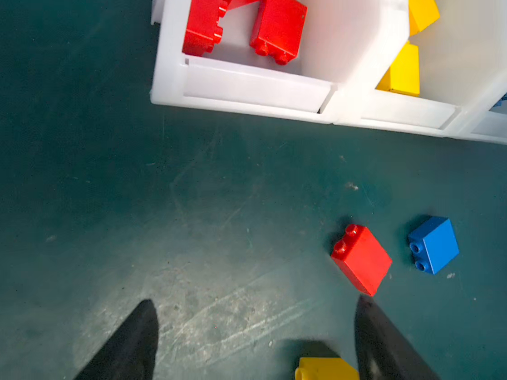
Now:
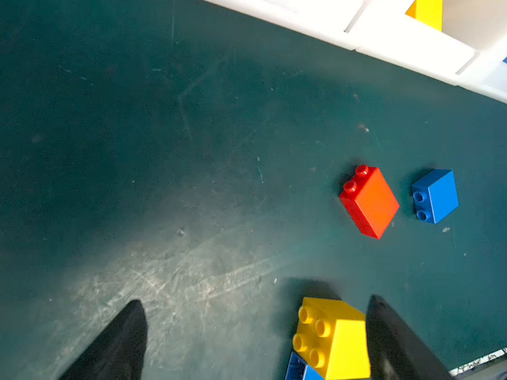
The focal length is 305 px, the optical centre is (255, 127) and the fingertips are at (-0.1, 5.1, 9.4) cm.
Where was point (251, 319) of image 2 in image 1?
out of view
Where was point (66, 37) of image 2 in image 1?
[72, 150]
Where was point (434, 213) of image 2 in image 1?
[432, 263]
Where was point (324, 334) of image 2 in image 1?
out of view
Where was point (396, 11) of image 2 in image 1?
[365, 89]
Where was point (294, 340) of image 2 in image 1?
out of view
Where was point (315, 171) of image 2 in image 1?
[305, 234]
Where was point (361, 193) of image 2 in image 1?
[351, 253]
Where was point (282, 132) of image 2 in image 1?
[269, 202]
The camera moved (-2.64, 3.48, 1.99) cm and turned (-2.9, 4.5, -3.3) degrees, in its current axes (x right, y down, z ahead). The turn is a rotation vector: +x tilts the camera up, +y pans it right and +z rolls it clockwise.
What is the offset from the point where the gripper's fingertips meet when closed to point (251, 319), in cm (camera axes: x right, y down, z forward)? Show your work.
Same point in image 1: out of view, so can't triangulate
Estimated depth ≈ 18.4 cm
Right of the camera ≈ -0.2 cm
Down from the camera ≈ 10.7 cm
From the fingertips = (right, down, depth) − fingertips = (-0.2, 10.7, 18.4) − (-0.1, 5.1, 9.4) = (-0.1, 5.6, 9.0) cm
Between the fingers? no
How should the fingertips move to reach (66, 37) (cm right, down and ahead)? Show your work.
Same point in image 1: (72, 150)
Lens distortion: small, but non-square pixels can throw off triangulation
Estimated depth ≈ 13.8 cm
Right of the camera ≈ -8.6 cm
Down from the camera ≈ -3.8 cm
From the fingertips = (right, down, depth) − fingertips = (-8.6, -3.8, 13.8) − (-0.1, 5.1, 9.4) = (-8.5, -8.9, 4.4) cm
Between the fingers? no
